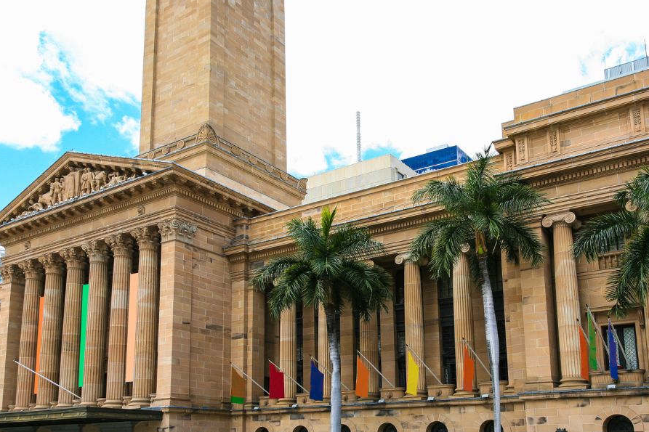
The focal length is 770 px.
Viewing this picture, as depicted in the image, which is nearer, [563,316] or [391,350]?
[563,316]

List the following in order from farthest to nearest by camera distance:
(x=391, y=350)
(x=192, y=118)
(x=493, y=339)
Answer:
(x=192, y=118) > (x=391, y=350) > (x=493, y=339)

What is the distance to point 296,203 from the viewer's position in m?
55.5

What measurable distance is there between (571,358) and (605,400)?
2.25 meters

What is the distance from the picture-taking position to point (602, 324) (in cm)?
3294

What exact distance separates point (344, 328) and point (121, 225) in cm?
1423

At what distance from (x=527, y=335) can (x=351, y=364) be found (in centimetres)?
1162

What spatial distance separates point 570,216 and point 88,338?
27829 mm

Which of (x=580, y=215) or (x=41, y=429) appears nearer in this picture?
(x=580, y=215)

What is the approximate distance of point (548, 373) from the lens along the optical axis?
3230 cm

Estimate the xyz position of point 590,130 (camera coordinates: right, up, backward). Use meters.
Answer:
(12.08, 3.90, -34.13)

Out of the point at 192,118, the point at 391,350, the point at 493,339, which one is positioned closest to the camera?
the point at 493,339

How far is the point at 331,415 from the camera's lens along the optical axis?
1433 inches

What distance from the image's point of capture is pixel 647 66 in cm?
5143

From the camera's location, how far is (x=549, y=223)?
111ft

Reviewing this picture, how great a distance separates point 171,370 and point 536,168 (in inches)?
830

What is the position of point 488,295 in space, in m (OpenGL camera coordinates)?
(6.86, -3.31, -31.68)

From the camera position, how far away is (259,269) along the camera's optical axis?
147 ft

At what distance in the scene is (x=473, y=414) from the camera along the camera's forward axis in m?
34.7

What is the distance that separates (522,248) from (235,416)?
19741 millimetres

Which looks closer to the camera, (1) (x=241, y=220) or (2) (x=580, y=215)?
(2) (x=580, y=215)

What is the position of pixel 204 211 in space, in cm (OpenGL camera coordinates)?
(-693, 26, -4484)

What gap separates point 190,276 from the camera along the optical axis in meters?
42.9
